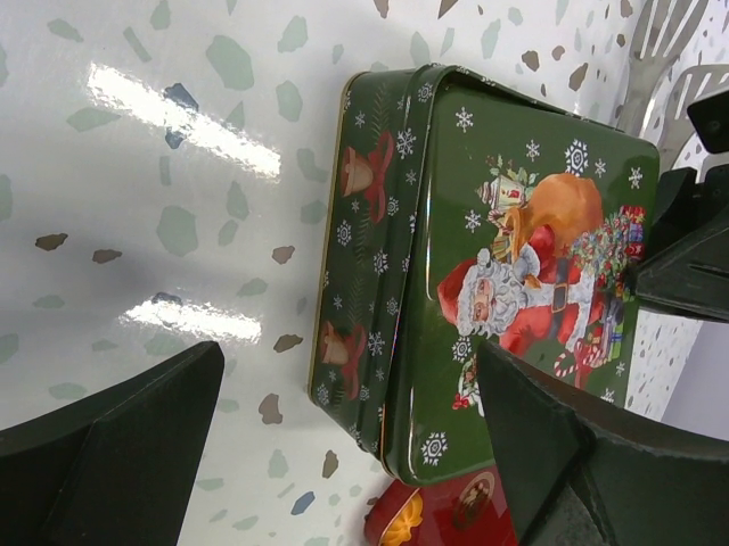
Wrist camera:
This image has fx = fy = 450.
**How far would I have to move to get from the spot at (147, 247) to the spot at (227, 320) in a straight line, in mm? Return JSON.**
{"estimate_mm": 46}

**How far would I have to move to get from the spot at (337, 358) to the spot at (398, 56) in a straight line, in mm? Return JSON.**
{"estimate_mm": 146}

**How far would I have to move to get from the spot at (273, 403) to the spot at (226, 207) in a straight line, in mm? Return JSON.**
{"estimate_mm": 100}

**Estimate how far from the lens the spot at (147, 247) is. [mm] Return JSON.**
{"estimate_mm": 163}

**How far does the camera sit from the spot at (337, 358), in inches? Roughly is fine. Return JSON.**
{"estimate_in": 8}

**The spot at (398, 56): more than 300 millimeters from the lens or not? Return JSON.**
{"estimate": false}

